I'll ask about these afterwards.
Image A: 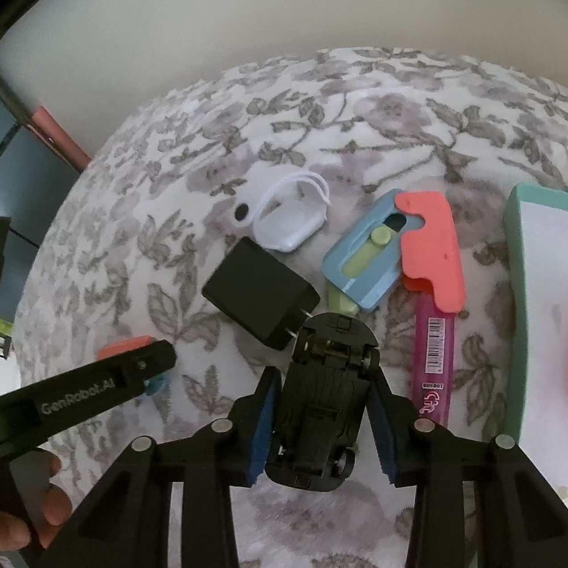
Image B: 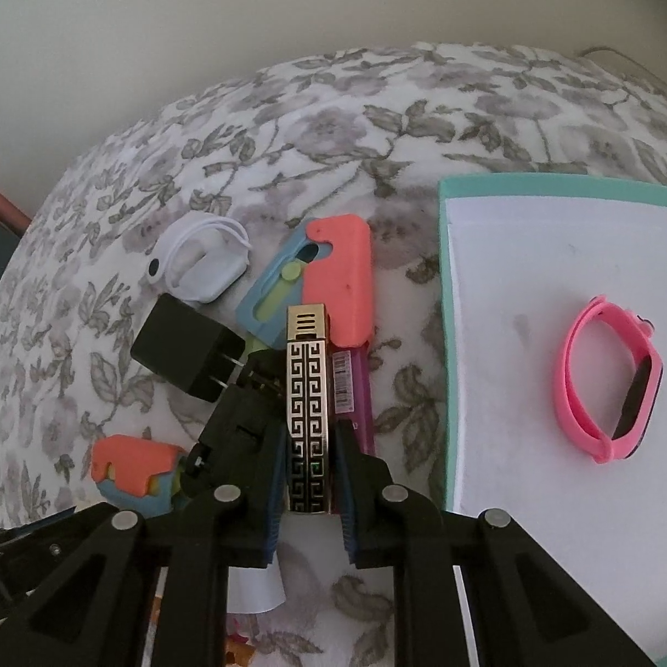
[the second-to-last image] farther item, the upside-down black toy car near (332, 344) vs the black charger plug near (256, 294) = the black charger plug
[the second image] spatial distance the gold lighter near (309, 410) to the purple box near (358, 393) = 1 inch
